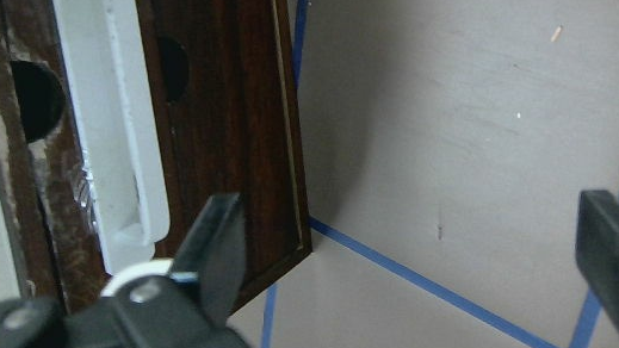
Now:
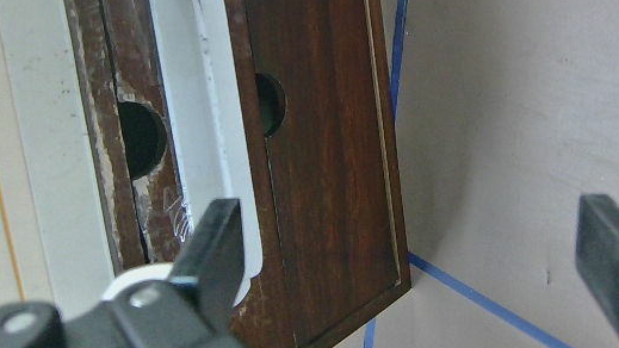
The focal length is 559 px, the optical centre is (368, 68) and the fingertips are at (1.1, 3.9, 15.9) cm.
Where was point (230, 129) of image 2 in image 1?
[135, 91]
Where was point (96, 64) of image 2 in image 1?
out of view
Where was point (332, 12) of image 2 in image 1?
out of view
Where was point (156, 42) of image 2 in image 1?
out of view
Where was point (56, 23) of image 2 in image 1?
out of view
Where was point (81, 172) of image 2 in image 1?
out of view
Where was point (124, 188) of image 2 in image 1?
[20, 152]
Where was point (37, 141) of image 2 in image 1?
out of view
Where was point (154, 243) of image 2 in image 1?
[53, 208]
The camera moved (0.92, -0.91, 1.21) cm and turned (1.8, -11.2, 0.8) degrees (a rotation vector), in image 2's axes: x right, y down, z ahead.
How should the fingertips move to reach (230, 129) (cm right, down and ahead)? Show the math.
Same point in image 1: (135, 91)
Lens distortion: small
Corrected for the turn = (135, 91) rotated by (-1.8, 11.2, -0.8) degrees = (255, 109)
Disparity in x = 255 − 230 = 25 px
Pixels from centre = 255 − 368 = -113 px
Depth = (focal length × move right − pixels from centre × move ahead) / disparity = (559 × 0.92 − (-113) × 1.21) / 25 = (514.28 − (-136.73)) / 25 = 651.01 / 25 = 26.0 cm
Right of the camera = (x − centre x) × depth / focal length = (230 − 368) × 26.0 / 559 = -6.4 cm
Down from the camera = (y − centre y) × depth / focal length = (129 − 68) × 26.0 / 559 = 2.8 cm
Offset = (right, down, depth) − fingertips = (-6.4, 2.8, 26.0) − (1.1, 3.9, 15.9) = (-7.5, -1.1, 10.1) cm
Between the fingers? no
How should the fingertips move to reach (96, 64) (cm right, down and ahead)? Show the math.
Same point in image 1: out of view, so can't triangulate
Depth ≈ 25.5 cm
Right of the camera = (x − centre x) × depth / focal length = (96 − 368) × 25.5 / 559 = -12.4 cm
Down from the camera = (y − centre y) × depth / focal length = (64 − 68) × 25.5 / 559 = -0.2 cm
Offset = (right, down, depth) − fingertips = (-12.4, -0.2, 25.5) − (1.1, 3.9, 15.9) = (-13.5, -4.1, 9.6) cm
Between the fingers? no
